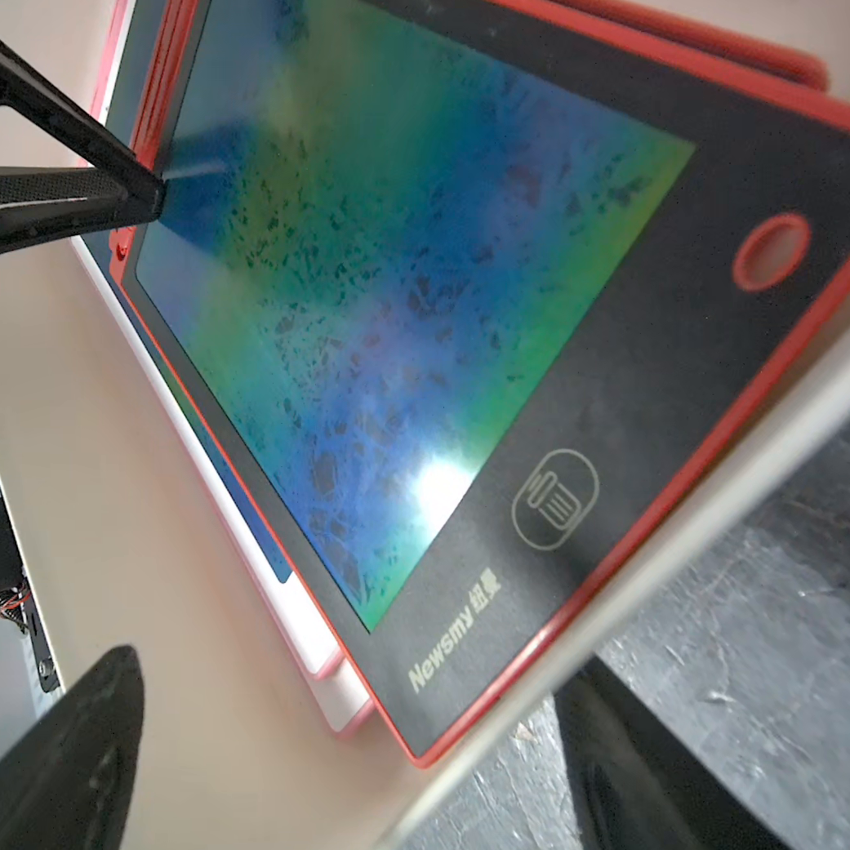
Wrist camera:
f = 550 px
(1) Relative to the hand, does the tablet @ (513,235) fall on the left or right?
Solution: right
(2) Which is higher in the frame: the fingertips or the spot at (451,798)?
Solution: the fingertips
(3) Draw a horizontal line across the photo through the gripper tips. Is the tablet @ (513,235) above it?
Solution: yes
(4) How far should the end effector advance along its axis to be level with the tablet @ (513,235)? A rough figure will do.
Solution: about 0.05 meters
